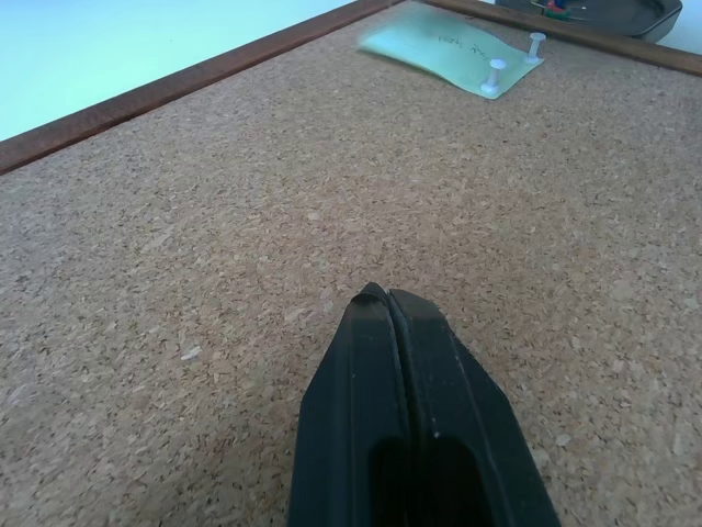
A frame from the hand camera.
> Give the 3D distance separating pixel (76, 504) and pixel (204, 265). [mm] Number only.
61
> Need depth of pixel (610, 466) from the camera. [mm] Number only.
84
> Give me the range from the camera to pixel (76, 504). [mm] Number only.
80
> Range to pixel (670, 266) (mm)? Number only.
117
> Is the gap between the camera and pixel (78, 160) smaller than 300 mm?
Yes
